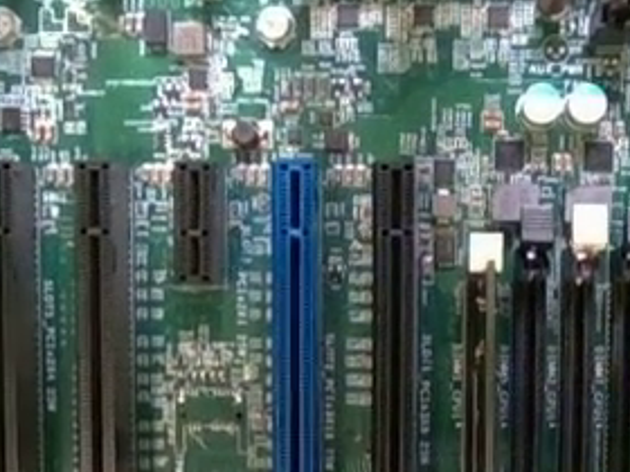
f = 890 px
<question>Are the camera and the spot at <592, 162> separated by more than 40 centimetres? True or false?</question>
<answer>False</answer>
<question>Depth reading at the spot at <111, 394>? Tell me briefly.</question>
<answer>Close to 18.6 centimetres.</answer>
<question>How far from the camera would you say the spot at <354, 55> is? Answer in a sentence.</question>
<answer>It's 19.4 centimetres away.</answer>
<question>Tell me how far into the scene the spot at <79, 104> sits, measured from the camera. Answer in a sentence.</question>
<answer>It's roughly 20.0 centimetres from the lens.</answer>
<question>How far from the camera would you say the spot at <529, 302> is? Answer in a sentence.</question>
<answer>Its depth is about 18.0 centimetres.</answer>
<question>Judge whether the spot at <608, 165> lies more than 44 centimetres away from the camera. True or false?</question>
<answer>False</answer>
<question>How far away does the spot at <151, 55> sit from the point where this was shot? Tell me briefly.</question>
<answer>19.9 centimetres.</answer>
